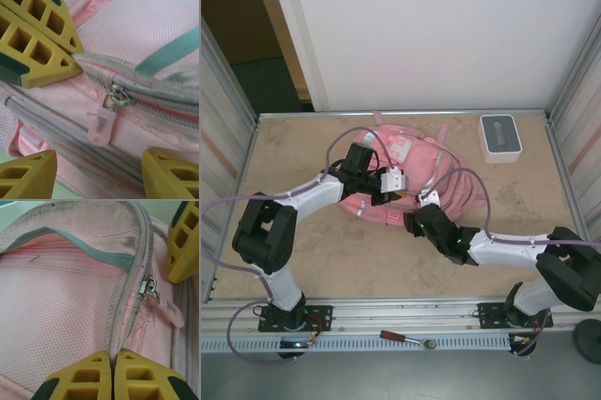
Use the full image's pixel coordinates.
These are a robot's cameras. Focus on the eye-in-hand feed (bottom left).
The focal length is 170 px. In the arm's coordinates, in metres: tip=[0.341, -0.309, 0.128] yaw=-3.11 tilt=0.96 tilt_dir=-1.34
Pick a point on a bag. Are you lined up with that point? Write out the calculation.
Bag: pixel (53, 315)
Spot straight below the gripper: (115, 358)
Offset right in the image ≈ -0.050 m
Offset up in the image ≈ 0.034 m
Image right, in the arm's axes = (cos(yaw), sin(yaw)) = (cos(-3.11), sin(-3.11)) = (-1.000, -0.032)
Image up, in the arm's axes = (-sin(yaw), cos(yaw)) = (0.032, -1.000)
Move = offset right × image right + offset up × image up = -0.050 × (-1.000, -0.032) + 0.034 × (0.032, -1.000) = (0.051, -0.032) m
Goal = tip + move = (0.341, -0.309) + (0.051, -0.032) = (0.392, -0.341) m
Length of the move = √(0.051² + (-0.032)²) = 0.060 m
Lined up (within 0.02 m)? 0.060 ≥ 0.02, so no
